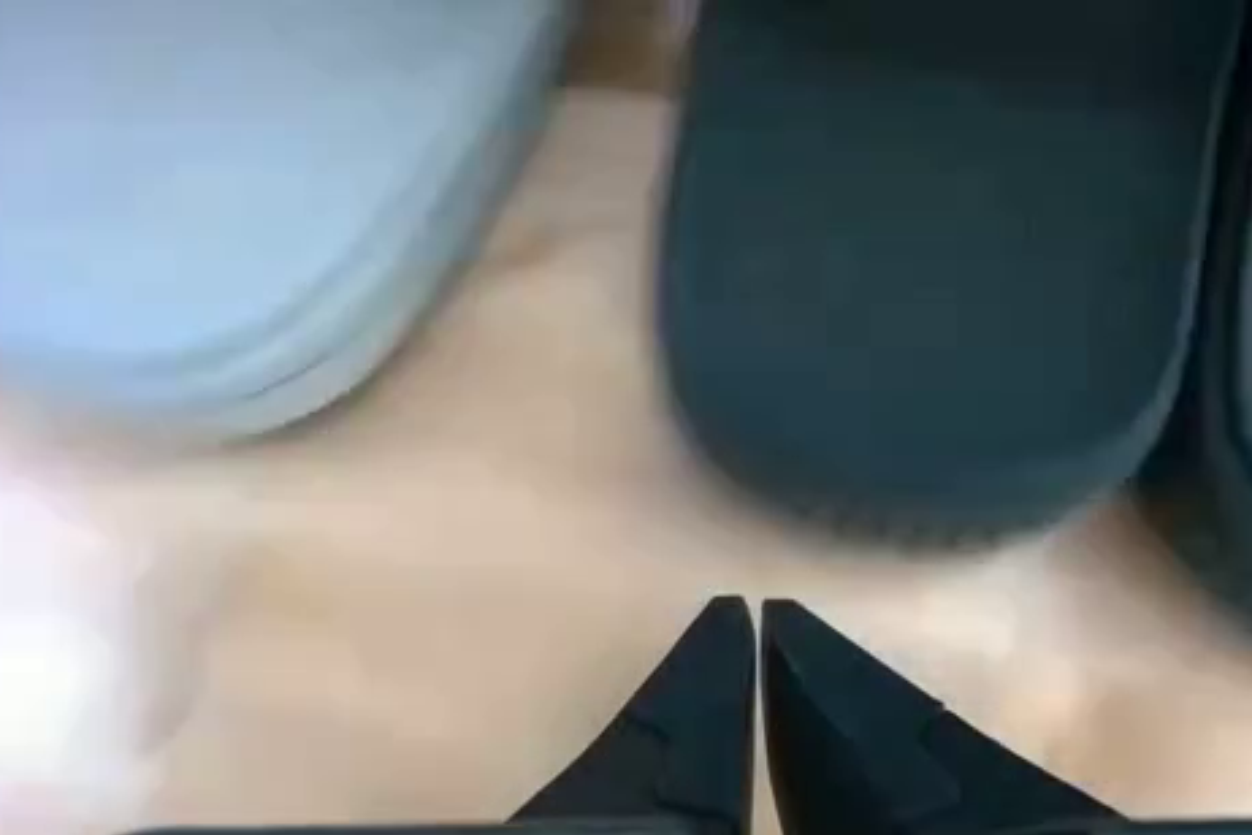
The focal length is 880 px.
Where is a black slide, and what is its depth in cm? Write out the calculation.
Location: (941, 188)
Opposite edges: (662, 269), (1191, 269)
Size in the image = 1191 - 662 = 529 px
True size ≈ 7.7 cm
Depth = focal length * true size / size in the image = 880 * 7.7 / 529 = 12.8 cm
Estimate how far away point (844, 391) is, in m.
0.124
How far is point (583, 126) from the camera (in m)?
0.156
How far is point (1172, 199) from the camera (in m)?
0.129
